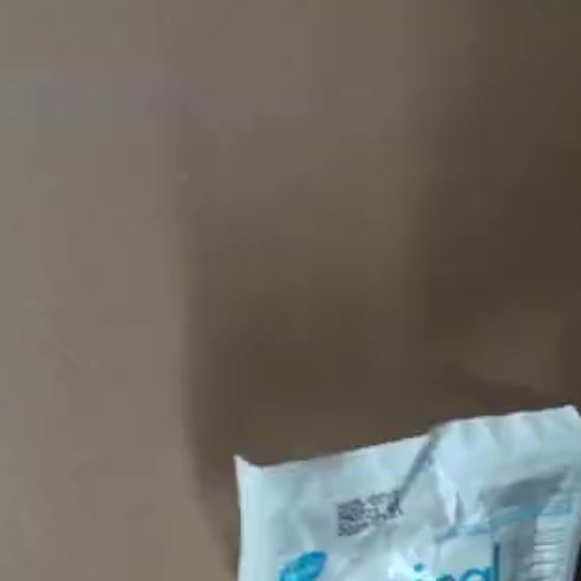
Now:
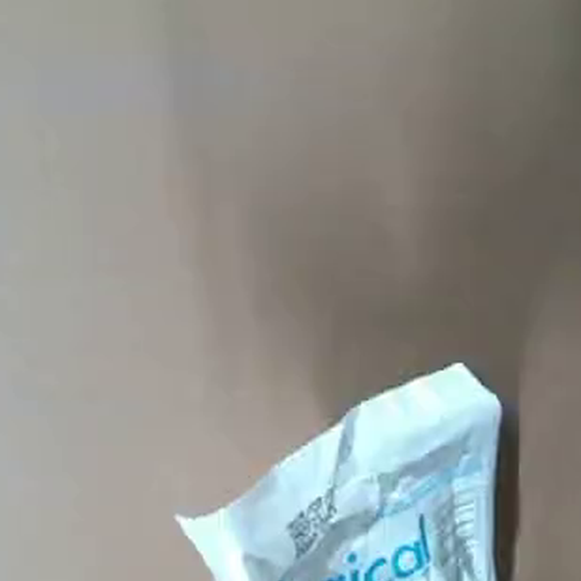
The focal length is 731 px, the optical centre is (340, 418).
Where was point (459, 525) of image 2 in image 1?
moved
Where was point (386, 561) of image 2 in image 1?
moved
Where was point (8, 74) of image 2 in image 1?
out of view
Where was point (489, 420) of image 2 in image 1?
moved
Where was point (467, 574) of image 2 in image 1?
moved
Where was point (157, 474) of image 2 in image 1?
out of view
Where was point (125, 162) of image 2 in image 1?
out of view
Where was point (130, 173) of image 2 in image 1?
out of view
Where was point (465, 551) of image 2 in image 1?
moved
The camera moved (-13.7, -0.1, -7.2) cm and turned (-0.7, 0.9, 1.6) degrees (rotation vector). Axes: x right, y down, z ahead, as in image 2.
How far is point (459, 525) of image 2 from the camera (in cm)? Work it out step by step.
Match in image 1: it moved, so can't triangulate
Estimated depth: about 17.2 cm
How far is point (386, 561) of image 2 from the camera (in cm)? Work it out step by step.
Match in image 1: it moved, so can't triangulate
Estimated depth: about 15.8 cm
